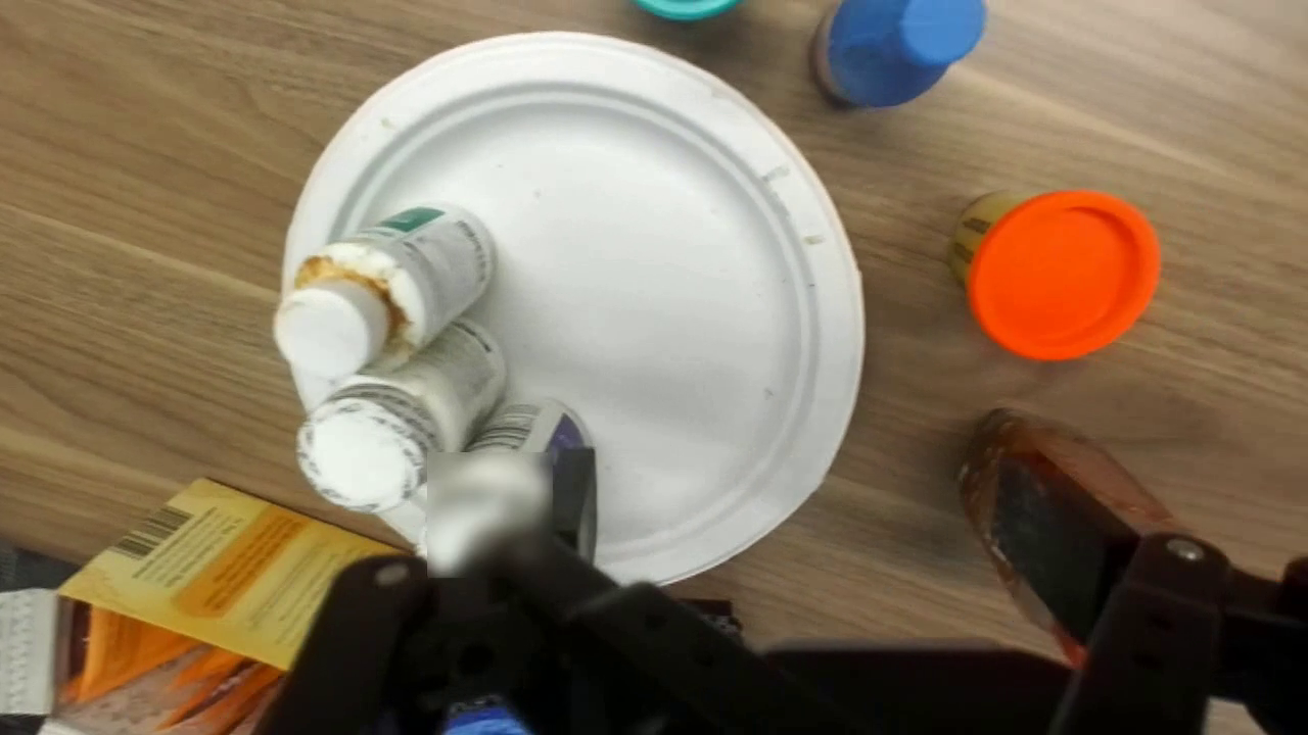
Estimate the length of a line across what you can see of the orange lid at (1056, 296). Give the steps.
True size ≈ 4.9 cm
Edge pixels: (1053, 192), (1058, 360)
Size in the image = √((1058 - 1053)² + (360 - 192)²) = 168 px
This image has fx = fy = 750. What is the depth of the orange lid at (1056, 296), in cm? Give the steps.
Depth = focal length × true size / size in the image = 750 × 4.9 / 168 = 21.9 cm
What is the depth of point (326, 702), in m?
0.08
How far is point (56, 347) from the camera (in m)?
0.32
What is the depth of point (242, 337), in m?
0.31
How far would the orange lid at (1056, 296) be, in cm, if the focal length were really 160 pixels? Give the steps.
Depth = focal length × true size / size in the image = 160 × 4.9 / 168 = 4.7 cm
